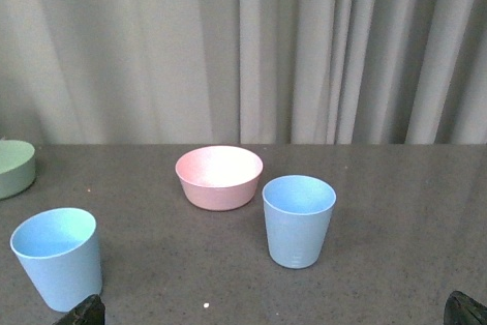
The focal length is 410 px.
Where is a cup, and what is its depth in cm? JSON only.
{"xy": [54, 243], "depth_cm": 42.2}
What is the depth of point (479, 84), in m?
0.673
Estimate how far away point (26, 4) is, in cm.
62.2
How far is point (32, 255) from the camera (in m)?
0.396
